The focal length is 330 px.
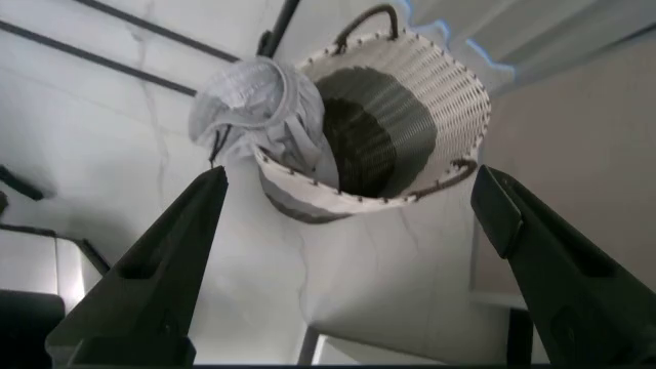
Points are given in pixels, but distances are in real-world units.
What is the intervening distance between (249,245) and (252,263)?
0.051m

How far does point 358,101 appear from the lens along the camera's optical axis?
911 millimetres

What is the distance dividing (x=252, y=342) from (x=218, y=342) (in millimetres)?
88

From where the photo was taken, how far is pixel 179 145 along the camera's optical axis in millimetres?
878

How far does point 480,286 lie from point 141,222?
1062 mm

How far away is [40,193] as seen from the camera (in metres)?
0.737

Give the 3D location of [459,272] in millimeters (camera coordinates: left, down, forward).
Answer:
(-472, 307, 1159)

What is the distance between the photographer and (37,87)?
2.550 feet

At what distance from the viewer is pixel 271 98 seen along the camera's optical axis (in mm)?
492

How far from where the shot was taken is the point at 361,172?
3.336 feet

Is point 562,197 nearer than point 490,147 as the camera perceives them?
Yes

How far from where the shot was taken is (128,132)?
2.743 feet

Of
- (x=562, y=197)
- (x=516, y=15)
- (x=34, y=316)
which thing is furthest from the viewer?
(x=516, y=15)

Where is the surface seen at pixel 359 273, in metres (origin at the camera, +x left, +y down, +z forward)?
(-0.104, 0.272, 1.022)

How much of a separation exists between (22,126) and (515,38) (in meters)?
1.580

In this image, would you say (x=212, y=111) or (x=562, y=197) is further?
(x=562, y=197)

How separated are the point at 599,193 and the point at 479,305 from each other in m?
0.527

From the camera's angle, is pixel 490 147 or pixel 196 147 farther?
pixel 490 147

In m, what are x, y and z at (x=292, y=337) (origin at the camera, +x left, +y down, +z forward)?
(0.092, 0.426, 0.920)

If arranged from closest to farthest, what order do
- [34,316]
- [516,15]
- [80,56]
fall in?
[34,316] < [80,56] < [516,15]

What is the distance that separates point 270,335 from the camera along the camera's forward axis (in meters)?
0.898

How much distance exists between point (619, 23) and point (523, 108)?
388 millimetres

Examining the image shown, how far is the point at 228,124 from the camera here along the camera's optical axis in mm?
497
